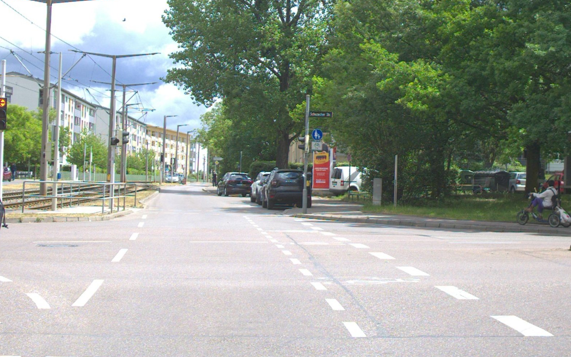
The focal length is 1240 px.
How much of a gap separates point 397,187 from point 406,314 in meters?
36.1

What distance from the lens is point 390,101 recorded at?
4530 centimetres

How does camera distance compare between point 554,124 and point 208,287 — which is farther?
point 554,124

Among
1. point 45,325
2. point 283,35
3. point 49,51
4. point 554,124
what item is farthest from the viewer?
point 283,35

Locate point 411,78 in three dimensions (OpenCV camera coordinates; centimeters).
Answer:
(434, -343, 4263)

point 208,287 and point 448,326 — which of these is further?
point 208,287

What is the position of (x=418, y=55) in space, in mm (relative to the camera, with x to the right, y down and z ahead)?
(5111, -4711, 47775)

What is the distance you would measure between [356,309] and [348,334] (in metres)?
1.82

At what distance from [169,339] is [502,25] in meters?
34.2

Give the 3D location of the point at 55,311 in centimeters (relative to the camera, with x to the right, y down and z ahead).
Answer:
(-224, 128, 1206)

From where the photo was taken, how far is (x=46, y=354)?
9389 millimetres

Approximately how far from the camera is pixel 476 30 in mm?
43239

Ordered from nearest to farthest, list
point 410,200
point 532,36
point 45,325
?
point 45,325, point 532,36, point 410,200

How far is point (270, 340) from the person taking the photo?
10242 millimetres

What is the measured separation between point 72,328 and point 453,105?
34800mm

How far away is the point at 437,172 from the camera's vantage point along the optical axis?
158 feet

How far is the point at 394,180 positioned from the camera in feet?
157

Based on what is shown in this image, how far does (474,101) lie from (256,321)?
30.3 metres

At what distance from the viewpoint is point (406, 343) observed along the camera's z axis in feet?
34.3

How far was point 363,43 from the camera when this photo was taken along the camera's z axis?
5112cm

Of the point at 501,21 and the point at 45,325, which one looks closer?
the point at 45,325

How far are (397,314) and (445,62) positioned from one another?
119ft

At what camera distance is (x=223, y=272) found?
16976 millimetres
